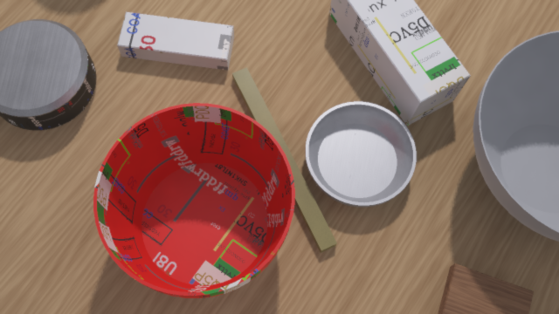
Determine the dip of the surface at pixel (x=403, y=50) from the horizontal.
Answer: 0 deg
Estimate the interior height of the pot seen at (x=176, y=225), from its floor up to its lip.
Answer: 7.3cm
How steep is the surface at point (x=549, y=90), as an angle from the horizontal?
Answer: 51 deg
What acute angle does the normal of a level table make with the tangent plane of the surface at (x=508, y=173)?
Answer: 90 deg
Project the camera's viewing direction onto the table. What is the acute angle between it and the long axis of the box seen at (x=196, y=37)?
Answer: 87 deg
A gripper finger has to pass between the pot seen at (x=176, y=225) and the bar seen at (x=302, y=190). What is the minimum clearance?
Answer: 1.7cm
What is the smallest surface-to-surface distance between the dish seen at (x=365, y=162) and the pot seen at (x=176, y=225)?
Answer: 3.0cm
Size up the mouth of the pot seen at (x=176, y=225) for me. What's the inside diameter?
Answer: 12.4cm
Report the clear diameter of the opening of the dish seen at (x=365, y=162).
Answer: 8.0cm
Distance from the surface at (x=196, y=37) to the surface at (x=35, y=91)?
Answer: 13.1cm
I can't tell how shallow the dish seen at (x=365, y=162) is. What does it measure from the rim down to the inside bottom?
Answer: 1.8cm
